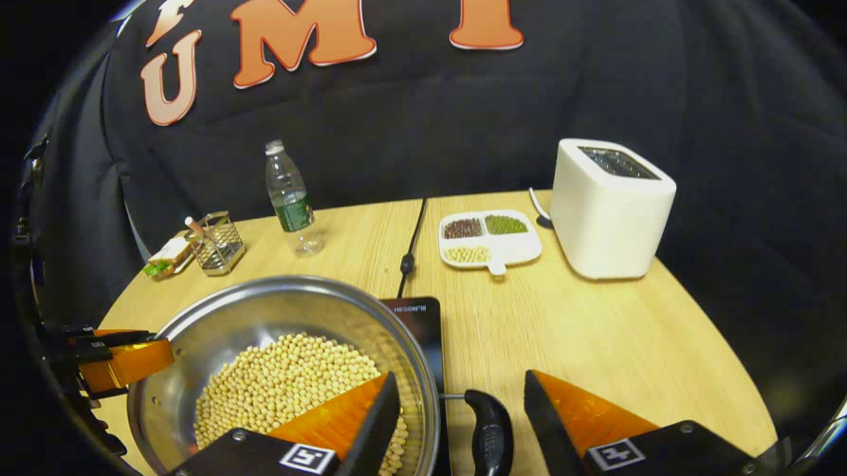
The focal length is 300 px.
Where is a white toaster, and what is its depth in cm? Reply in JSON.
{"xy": [613, 206], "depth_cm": 29.5}
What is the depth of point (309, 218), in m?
0.48
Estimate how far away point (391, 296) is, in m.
0.40
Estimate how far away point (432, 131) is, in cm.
62.9
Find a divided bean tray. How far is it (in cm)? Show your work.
Position in the image: (488, 240)
Opposite edges: (439, 246), (539, 240)
Size in the image = √((539 - 439)² + (246 - 240)²) = 100 px
Physical size ≈ 15.4 cm
Depth = focal length · physical size / size in the image = 300 · 15.4 / 100 = 46.2 cm
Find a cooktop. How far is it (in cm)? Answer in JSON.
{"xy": [420, 320], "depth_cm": 29.3}
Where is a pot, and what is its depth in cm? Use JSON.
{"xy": [266, 320], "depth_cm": 22.7}
